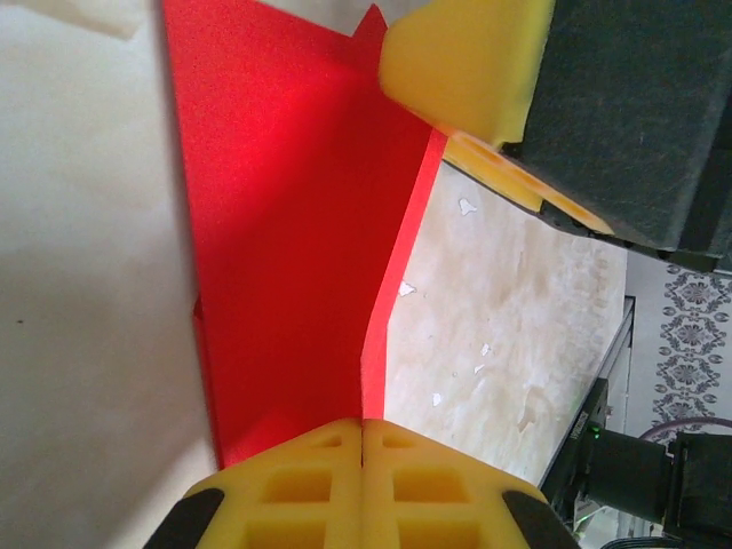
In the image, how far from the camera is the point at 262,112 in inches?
3.71

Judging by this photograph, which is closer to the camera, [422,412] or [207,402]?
[207,402]

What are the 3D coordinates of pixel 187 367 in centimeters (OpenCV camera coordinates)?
(-3.5, 1.8, 9.1)

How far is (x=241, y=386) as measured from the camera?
0.315 ft

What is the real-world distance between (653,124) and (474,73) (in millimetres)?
32

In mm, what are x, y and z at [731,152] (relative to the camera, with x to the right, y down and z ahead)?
(68, -23, 81)

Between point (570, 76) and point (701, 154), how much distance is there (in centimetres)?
2.7

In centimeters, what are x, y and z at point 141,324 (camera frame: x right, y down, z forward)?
(-4.0, 0.9, 8.3)

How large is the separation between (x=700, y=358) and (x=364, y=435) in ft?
2.263

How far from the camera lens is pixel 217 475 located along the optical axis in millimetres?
68

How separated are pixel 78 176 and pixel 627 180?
0.093 meters

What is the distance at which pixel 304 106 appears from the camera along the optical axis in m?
0.102

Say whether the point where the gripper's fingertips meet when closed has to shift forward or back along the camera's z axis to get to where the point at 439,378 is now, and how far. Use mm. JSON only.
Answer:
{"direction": "forward", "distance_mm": 87}

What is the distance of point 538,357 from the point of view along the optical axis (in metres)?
0.286

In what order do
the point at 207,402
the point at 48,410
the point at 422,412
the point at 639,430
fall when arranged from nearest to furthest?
the point at 48,410, the point at 207,402, the point at 422,412, the point at 639,430

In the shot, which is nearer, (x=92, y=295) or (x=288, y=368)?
(x=92, y=295)

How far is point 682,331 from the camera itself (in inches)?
23.56

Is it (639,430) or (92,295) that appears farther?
(639,430)

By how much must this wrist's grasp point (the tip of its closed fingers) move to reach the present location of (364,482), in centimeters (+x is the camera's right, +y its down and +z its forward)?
(0.0, -0.4, -2.7)

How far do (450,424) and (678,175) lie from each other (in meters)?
0.142

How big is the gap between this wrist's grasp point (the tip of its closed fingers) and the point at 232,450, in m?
0.029

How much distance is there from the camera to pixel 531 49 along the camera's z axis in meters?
0.076

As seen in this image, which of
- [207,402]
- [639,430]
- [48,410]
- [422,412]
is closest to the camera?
[48,410]

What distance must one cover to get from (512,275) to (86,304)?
203 millimetres

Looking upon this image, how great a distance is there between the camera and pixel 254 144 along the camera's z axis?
0.093 meters

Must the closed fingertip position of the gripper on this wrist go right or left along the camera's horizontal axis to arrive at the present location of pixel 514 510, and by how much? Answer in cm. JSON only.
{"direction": "right", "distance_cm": 2.0}

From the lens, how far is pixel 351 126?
11.1cm
